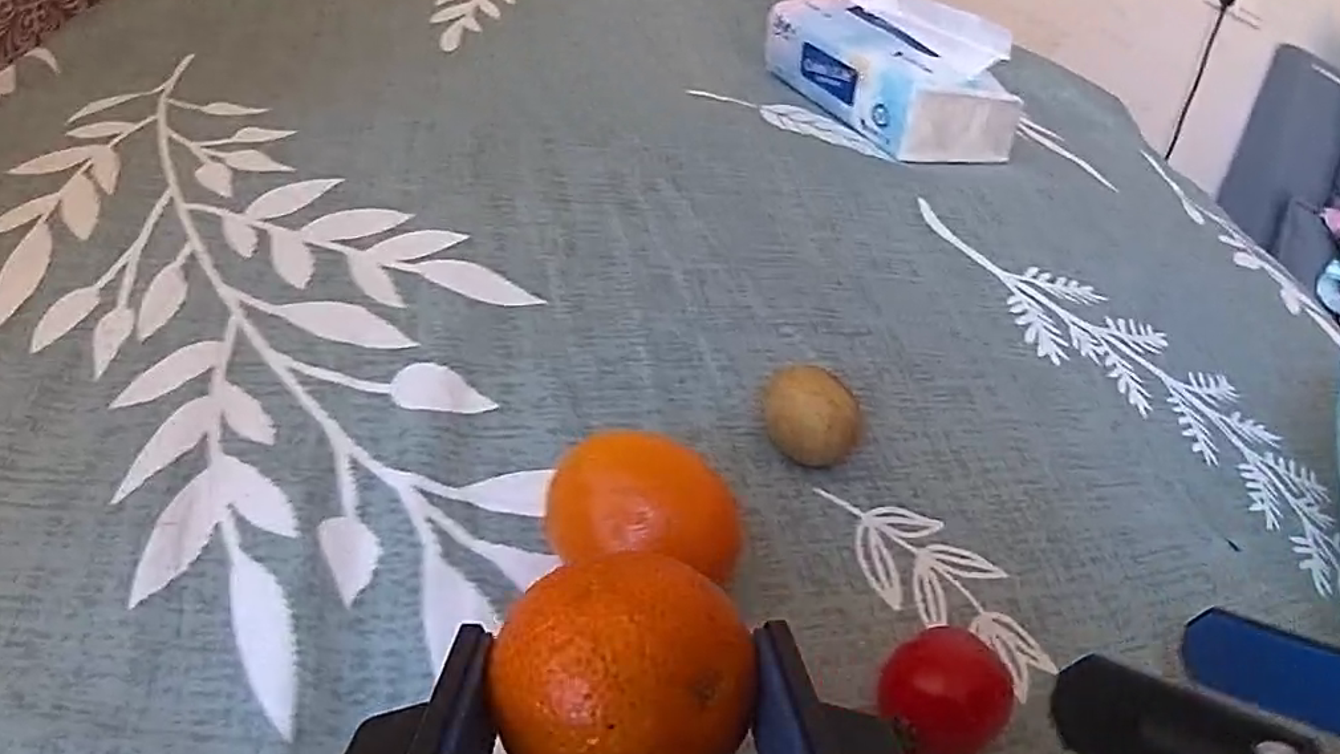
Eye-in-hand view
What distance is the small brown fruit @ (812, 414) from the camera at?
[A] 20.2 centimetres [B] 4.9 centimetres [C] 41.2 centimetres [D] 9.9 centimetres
[A]
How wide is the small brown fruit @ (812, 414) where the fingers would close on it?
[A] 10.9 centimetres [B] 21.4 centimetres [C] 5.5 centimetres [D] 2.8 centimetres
[D]
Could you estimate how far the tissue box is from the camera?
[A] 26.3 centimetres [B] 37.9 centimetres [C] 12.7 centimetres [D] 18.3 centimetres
[B]
